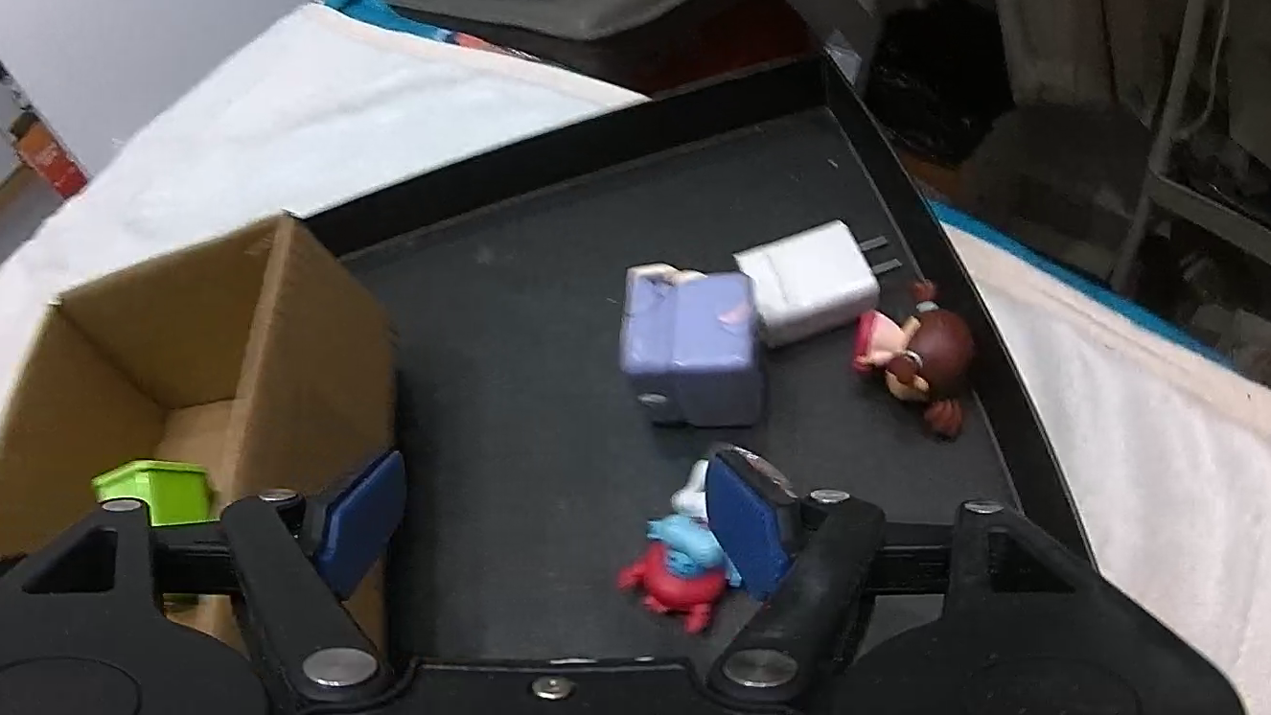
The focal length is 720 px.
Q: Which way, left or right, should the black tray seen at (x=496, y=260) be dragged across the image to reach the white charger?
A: right
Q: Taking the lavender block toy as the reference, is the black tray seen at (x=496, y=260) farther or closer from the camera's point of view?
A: farther
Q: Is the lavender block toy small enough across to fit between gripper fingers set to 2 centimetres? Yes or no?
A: no
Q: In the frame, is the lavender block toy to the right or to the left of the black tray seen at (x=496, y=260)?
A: right
